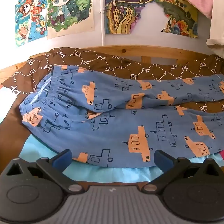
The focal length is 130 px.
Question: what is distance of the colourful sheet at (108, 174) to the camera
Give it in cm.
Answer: It's 19.2 cm away.

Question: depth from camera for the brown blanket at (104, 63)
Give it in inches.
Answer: 18.0 in or so.

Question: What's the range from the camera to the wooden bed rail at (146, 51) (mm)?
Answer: It's roughly 537 mm from the lens.

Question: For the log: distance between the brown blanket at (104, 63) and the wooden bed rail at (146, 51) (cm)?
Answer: They're about 22.8 cm apart.

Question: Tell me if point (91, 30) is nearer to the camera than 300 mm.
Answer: No.

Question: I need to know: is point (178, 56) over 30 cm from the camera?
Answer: Yes.

